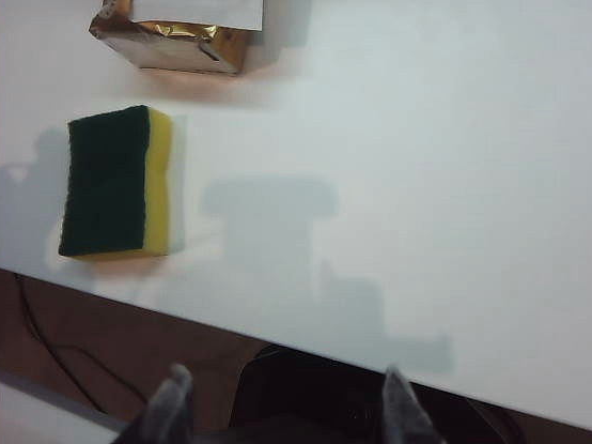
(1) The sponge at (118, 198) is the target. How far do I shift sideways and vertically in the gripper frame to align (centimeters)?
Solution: 14.6 centimetres left / 10.2 centimetres down.
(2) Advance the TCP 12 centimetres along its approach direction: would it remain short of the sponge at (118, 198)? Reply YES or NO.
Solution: YES.
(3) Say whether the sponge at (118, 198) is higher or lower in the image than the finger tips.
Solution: Higher.
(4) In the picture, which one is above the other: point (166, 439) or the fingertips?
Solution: The fingertips.
